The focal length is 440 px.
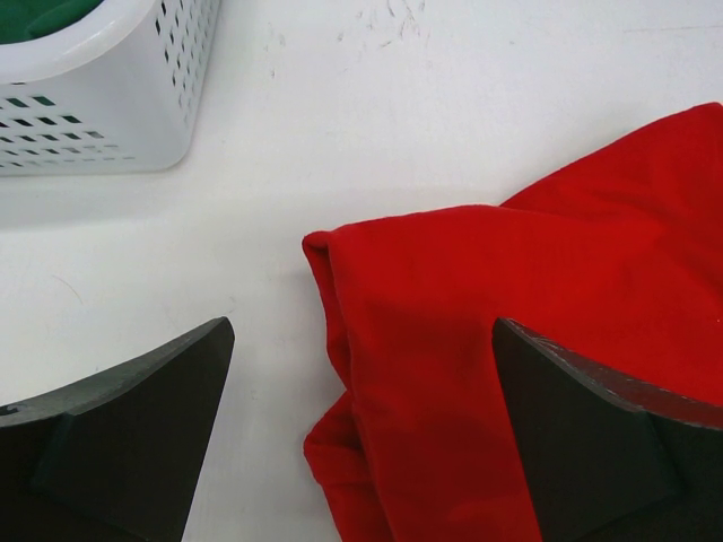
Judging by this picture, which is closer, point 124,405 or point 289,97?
point 124,405

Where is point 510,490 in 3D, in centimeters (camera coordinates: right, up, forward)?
(5.4, -7.6, 15.6)

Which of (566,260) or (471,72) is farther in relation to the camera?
(471,72)

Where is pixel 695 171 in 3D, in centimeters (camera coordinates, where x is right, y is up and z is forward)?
(14.8, 4.8, 18.9)

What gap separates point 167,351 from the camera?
11.1cm

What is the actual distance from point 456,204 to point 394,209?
0.101 ft

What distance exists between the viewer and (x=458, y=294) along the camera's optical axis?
0.576ft

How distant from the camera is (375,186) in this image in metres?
0.224

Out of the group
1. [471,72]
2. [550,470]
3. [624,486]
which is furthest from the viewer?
[471,72]

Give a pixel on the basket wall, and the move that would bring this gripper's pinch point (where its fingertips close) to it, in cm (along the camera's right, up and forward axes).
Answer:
[113,90], offset (-9.0, 8.8, 1.3)

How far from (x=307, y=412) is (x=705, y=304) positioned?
0.172 m

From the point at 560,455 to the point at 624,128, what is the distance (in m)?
0.198

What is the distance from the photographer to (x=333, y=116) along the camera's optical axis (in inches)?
9.58

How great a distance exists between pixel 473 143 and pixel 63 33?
179 mm

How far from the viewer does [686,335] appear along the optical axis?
177mm

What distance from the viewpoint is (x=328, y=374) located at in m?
0.190

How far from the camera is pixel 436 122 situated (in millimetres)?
236

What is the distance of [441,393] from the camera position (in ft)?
0.543
